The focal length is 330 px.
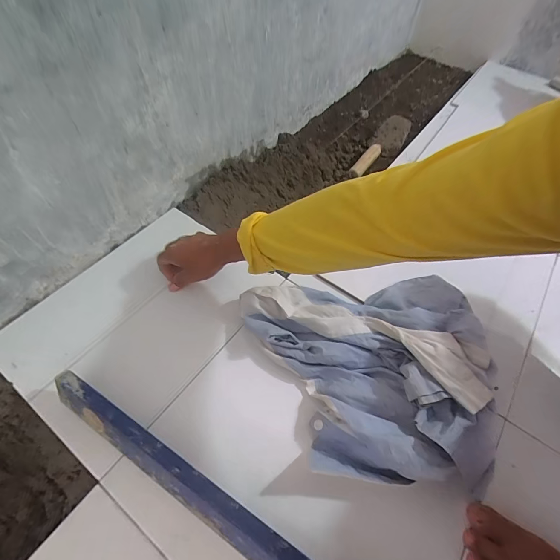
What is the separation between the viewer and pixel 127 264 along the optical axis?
59.9cm

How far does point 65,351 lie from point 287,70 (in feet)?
2.381

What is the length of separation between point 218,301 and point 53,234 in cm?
27.7

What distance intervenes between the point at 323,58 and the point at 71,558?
107.2 centimetres

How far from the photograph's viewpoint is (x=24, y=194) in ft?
1.469

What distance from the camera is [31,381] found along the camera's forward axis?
18.51 inches

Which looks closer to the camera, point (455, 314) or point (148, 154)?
point (455, 314)

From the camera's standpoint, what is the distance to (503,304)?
58.8cm

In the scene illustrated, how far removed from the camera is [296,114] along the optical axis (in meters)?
0.901

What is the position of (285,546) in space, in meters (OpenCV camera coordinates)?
(0.006, 0.269, 0.330)

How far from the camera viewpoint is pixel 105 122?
490 millimetres

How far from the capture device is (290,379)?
493mm

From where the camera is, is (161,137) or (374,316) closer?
(374,316)

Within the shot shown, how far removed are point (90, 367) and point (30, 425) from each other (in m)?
0.099

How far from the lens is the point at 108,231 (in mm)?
593

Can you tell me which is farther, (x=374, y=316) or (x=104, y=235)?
(x=104, y=235)

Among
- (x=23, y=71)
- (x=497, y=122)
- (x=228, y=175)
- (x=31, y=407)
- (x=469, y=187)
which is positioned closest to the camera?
(x=469, y=187)

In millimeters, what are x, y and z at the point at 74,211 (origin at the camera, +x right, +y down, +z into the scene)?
(-328, -110, 521)

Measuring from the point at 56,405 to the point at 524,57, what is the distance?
162.4 cm

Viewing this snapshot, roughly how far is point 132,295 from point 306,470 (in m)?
0.382

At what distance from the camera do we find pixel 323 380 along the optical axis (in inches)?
19.02

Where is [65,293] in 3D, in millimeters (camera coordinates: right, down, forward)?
(-360, 23, 549)

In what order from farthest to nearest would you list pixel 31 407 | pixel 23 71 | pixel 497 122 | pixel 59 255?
pixel 497 122 > pixel 59 255 > pixel 31 407 > pixel 23 71
